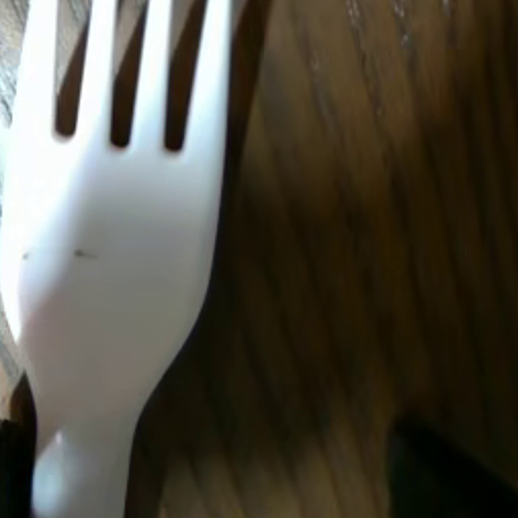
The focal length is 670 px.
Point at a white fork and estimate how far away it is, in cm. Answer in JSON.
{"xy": [109, 207], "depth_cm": 7.9}
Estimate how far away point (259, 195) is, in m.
0.079
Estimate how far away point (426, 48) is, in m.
0.072
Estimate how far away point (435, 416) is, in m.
0.089
